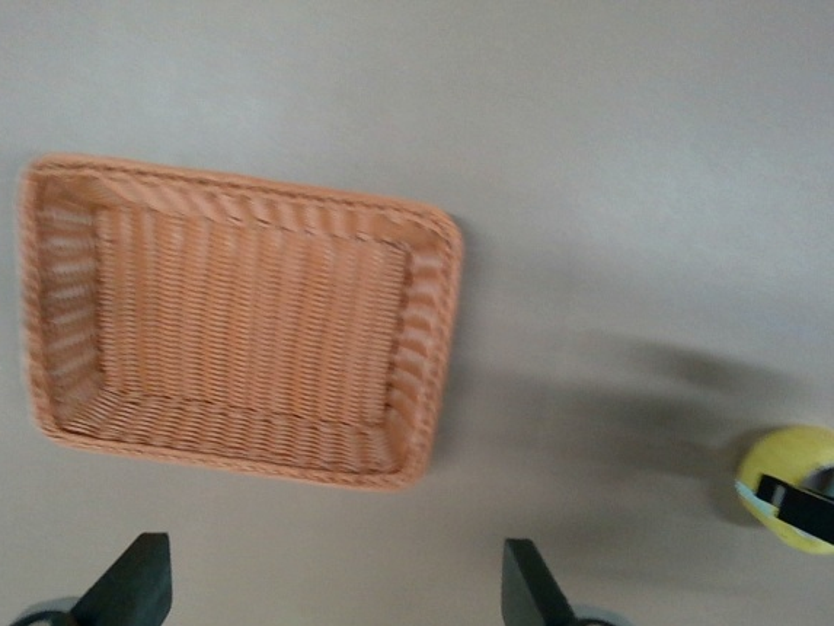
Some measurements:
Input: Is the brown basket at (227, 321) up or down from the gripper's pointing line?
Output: Move the gripper up.
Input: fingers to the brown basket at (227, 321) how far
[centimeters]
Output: The gap is 38.3 centimetres.
